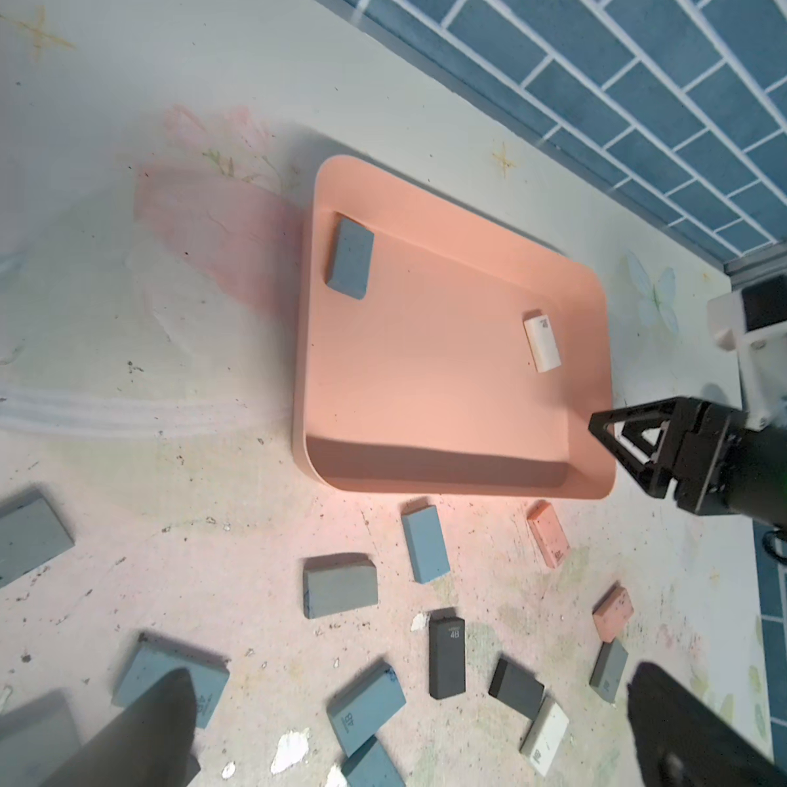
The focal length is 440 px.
**Question:** How far must the arm move sideways so the gripper is aligned with the blue-grey eraser (cm)? Roughly is fine.
**Answer:** 4 centimeters left

**Question:** Camera distance of the blue-grey eraser (cm)? Roughly is fine.
**Answer:** ~29 centimeters

